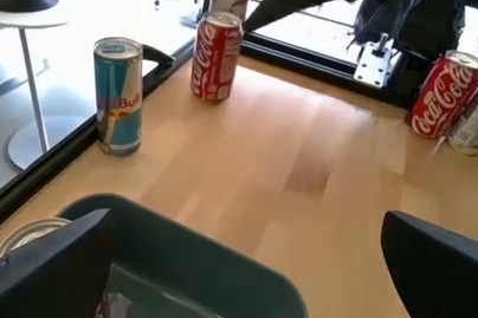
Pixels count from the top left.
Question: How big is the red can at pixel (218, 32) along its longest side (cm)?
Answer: Roughly 12.6 cm

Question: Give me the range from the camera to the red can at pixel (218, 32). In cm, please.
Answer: Roughly 51.8 cm

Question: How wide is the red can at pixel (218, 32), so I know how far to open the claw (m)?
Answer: Roughly 0.061 m

